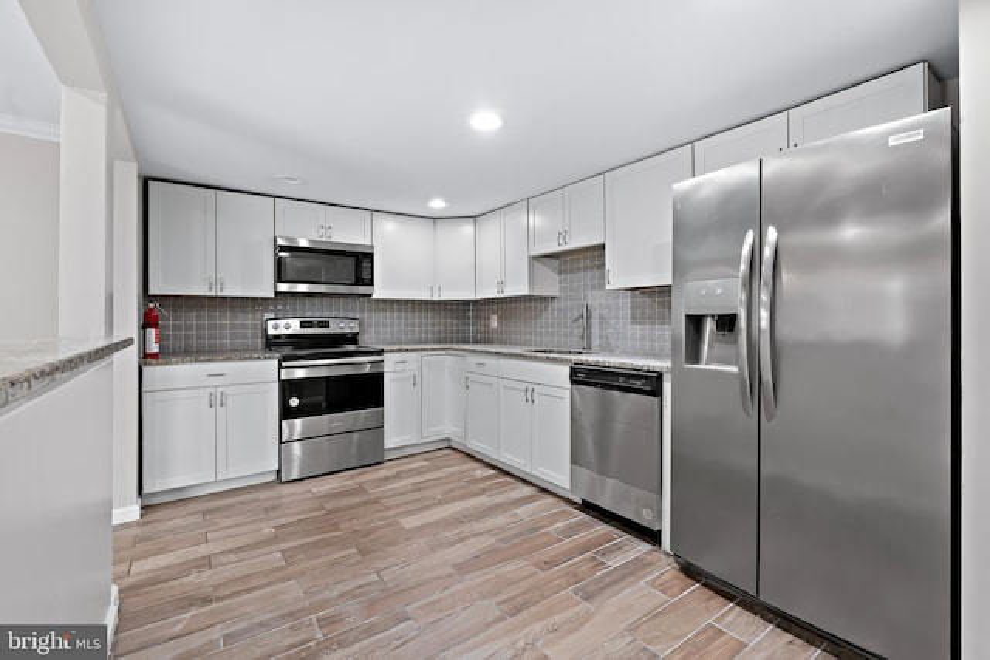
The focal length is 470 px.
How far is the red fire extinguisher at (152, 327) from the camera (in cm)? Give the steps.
Endpoints: (150, 302), (152, 358)
Actual size ≈ 37.7 cm
Size in the image = √((152 - 150)² + (358 - 302)²) = 56 px
Depth = focal length · actual size / size in the image = 470 · 37.7 / 56 = 316.4 cm
